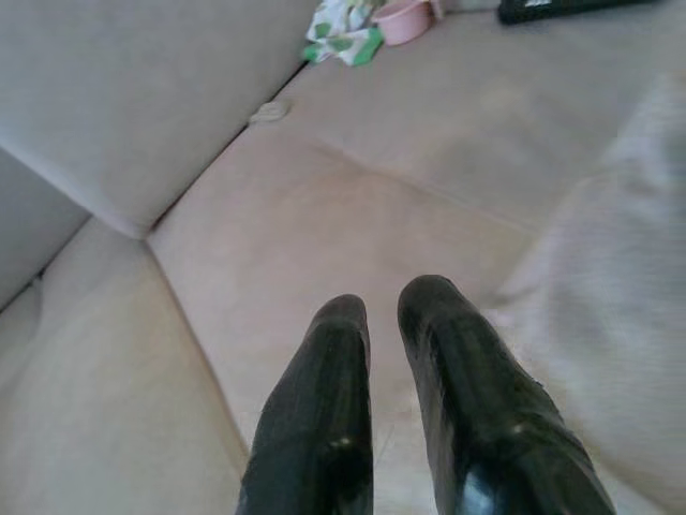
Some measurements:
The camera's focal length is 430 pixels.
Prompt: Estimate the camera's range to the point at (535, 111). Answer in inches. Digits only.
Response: 15.2

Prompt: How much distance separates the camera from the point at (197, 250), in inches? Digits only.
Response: 23.9

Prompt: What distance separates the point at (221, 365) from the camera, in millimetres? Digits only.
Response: 454

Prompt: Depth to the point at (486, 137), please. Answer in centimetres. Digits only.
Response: 40.2

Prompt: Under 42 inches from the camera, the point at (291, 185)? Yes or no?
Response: Yes

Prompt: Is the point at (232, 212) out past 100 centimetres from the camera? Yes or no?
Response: No

